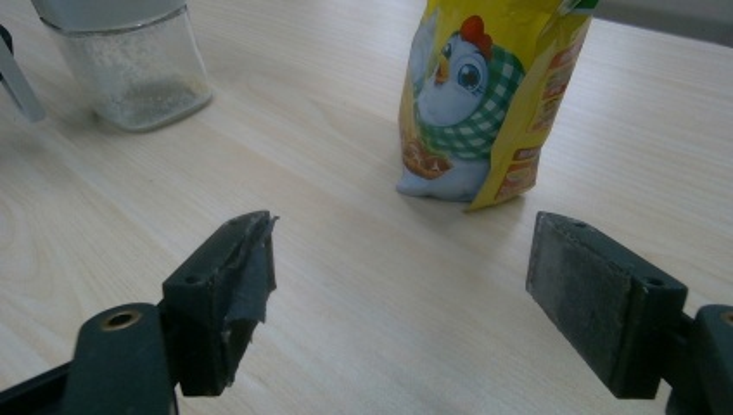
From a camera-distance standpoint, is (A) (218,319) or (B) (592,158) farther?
(B) (592,158)

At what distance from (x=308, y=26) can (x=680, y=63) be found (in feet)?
1.13

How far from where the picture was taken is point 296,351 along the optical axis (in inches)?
5.95

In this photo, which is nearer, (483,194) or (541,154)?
(483,194)

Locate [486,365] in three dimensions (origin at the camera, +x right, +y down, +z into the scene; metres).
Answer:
(0.048, 0.062, 0.147)

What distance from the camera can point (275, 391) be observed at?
0.14 m

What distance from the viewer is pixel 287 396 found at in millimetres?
139

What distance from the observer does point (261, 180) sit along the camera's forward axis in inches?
8.75

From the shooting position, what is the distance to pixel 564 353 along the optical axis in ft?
0.49

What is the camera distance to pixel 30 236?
192mm

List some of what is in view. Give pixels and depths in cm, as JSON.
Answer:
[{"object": "cartoon chicken", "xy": [464, 95], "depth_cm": 15.4}]

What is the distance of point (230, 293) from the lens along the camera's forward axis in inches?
2.84

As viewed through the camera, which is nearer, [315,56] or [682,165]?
[682,165]

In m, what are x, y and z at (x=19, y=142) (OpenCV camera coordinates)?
(-0.232, -0.043, 0.250)

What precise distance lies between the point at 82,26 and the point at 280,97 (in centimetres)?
12.4

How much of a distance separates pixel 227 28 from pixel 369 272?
0.33m

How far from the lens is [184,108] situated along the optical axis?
10.57 inches

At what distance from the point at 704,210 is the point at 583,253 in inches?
7.46
